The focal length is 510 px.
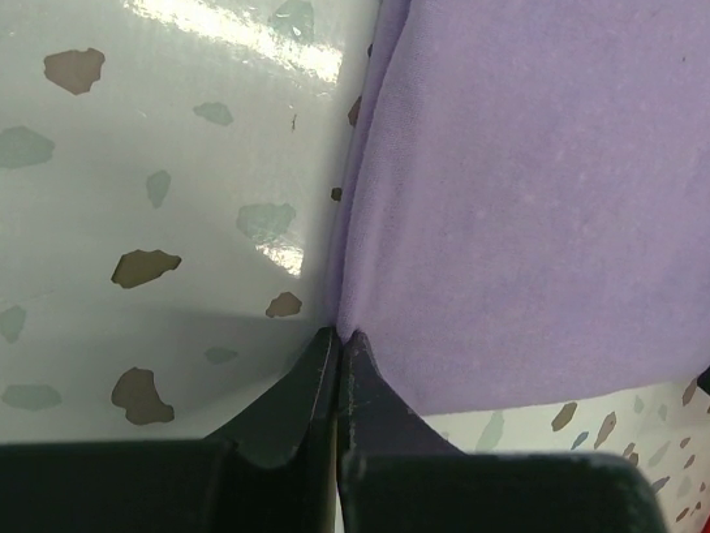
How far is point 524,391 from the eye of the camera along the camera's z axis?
194 mm

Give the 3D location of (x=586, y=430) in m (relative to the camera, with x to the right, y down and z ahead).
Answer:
(0.111, 0.078, 0.239)

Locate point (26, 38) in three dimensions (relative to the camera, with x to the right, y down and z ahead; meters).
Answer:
(-0.062, -0.043, 0.097)

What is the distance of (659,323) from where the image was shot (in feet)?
0.719

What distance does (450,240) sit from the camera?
0.153 m

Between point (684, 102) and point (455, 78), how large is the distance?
0.346 ft

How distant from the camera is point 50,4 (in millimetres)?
96

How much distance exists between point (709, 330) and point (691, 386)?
0.192 ft

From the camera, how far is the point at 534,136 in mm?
156

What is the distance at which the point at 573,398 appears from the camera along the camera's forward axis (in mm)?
211

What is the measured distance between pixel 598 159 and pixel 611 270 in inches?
1.84

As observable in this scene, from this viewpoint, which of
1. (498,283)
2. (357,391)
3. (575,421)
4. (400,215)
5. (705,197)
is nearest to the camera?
(357,391)

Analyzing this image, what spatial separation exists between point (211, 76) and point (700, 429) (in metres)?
0.339

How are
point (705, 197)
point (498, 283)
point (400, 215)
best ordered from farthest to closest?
1. point (705, 197)
2. point (498, 283)
3. point (400, 215)

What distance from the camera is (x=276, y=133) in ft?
0.408

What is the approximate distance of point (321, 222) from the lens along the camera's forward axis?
0.138 m

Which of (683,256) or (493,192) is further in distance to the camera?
(683,256)

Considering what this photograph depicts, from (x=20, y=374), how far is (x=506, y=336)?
0.143m

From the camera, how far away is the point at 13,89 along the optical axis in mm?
98

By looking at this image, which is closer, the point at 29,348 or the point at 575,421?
the point at 29,348

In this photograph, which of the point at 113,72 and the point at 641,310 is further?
the point at 641,310

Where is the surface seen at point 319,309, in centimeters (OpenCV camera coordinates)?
(-1.0, 1.2, 14.8)

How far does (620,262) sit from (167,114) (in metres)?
0.170
